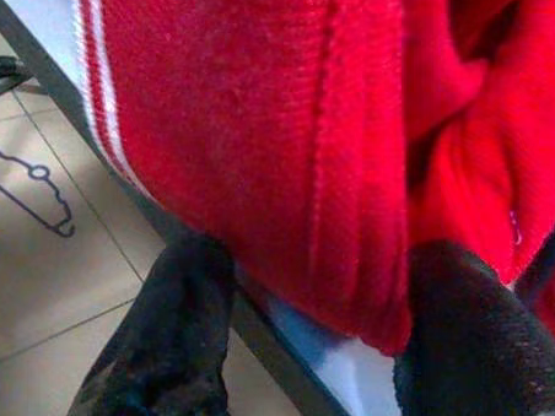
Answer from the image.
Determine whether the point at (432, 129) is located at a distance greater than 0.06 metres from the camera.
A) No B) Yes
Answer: B)
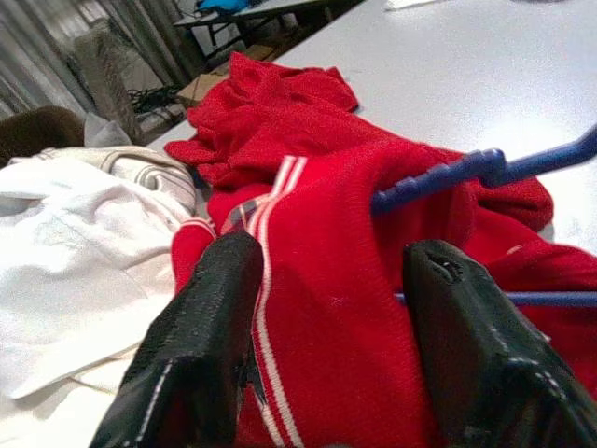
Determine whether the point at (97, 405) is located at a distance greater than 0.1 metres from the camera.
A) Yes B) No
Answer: A)
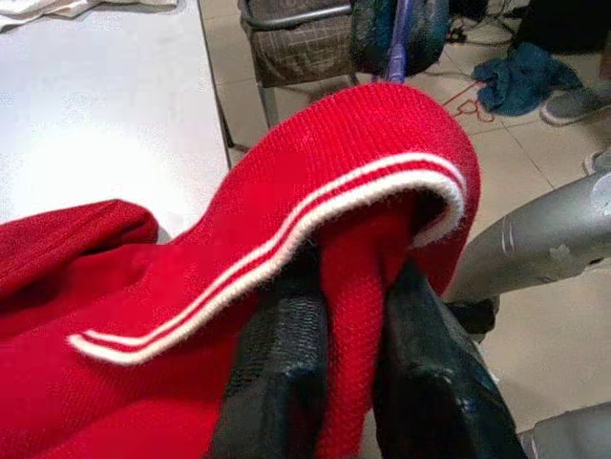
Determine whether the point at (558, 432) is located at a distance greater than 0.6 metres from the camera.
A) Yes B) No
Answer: B)
